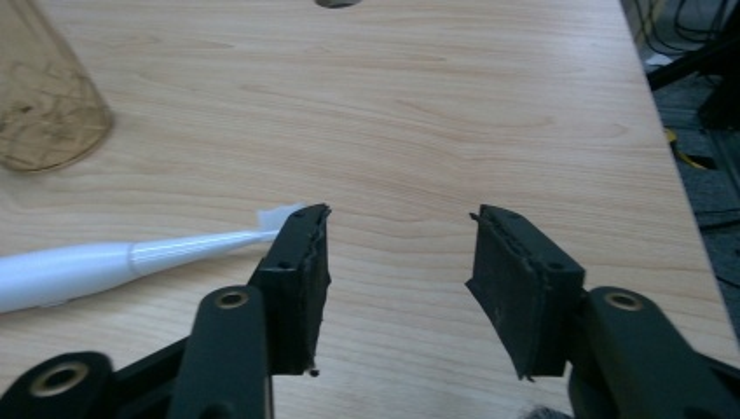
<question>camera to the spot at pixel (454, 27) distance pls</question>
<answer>31.5 cm</answer>
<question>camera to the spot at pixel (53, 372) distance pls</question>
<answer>5.3 cm</answer>
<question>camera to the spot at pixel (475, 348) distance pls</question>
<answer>15.3 cm</answer>
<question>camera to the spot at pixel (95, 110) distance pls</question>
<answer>24.0 cm</answer>
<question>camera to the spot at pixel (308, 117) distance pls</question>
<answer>25.1 cm</answer>
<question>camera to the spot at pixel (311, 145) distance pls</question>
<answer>23.4 cm</answer>
